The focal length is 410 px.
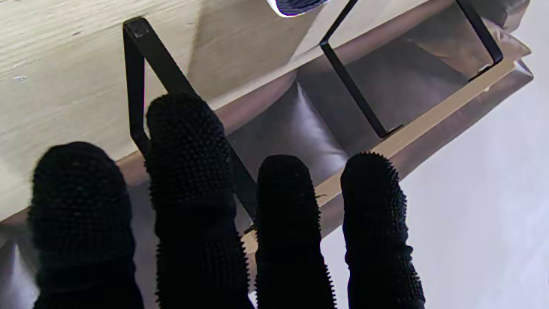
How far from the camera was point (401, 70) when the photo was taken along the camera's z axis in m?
0.632

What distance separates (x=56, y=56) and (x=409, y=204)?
1.502 feet

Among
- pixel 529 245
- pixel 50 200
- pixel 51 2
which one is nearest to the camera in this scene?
pixel 50 200

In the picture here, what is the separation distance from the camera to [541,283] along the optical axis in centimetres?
55.7

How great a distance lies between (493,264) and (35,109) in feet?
1.870

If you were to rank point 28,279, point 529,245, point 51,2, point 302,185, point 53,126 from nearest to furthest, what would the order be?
1. point 302,185
2. point 51,2
3. point 53,126
4. point 28,279
5. point 529,245

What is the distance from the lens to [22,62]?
0.245 metres

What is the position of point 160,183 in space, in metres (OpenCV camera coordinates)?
(-0.026, 0.007, 0.095)

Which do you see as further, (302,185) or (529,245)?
(529,245)

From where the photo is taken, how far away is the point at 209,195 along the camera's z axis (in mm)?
95

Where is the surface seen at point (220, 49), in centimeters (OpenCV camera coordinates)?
(-5.1, -9.9, 40.6)

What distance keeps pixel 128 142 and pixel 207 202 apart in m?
0.398

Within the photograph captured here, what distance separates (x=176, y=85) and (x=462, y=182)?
47.5 cm

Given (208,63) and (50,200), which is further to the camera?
(208,63)

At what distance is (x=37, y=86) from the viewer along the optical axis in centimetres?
27.5

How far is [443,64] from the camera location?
2.157 ft

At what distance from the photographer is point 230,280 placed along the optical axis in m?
0.093

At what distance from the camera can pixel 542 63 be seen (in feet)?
2.314

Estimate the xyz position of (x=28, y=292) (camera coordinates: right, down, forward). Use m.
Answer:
(-0.263, 0.148, 0.430)

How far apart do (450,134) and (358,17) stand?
221 mm

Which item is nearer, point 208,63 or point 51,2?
point 51,2

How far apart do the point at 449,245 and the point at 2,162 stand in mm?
523

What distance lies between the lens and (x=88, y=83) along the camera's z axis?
309mm
